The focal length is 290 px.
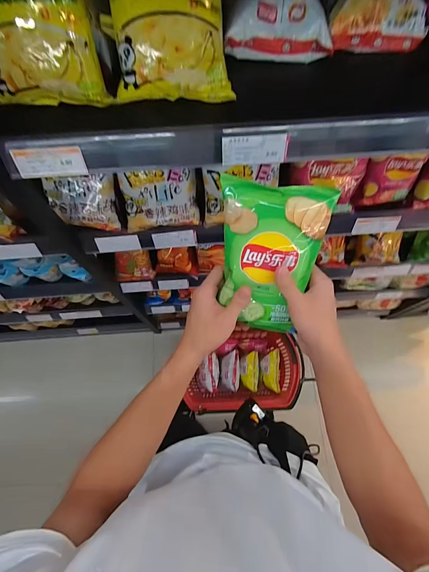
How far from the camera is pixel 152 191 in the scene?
0.54 meters

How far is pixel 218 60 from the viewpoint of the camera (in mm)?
398

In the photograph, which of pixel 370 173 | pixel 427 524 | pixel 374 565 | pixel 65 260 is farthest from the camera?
pixel 65 260

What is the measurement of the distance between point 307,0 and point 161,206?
14.77 inches

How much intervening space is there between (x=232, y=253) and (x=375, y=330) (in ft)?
4.70

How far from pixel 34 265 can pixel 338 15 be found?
82.9cm

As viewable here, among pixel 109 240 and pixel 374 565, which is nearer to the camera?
pixel 374 565

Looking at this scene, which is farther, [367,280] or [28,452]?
[28,452]

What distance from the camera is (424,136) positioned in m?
0.42

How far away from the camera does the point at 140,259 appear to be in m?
0.82

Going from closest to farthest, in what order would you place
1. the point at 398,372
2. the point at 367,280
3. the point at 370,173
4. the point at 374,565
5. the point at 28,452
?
the point at 374,565 < the point at 370,173 < the point at 367,280 < the point at 398,372 < the point at 28,452

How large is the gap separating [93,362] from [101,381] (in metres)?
0.14

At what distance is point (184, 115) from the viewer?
46.5 cm

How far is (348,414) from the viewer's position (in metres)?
0.36

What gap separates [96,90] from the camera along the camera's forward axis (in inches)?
16.08

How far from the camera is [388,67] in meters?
0.53

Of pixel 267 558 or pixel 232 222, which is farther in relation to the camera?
pixel 232 222

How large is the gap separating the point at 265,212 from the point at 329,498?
1.536ft

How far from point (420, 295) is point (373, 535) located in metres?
1.09

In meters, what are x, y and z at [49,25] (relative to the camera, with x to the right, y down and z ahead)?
(-0.200, -0.317, 0.351)

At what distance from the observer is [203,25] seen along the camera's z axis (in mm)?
363

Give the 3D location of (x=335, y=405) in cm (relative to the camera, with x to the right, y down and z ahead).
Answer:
(15.3, 15.1, 36.5)

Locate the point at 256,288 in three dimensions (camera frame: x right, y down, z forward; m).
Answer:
(0.052, 0.003, 0.358)
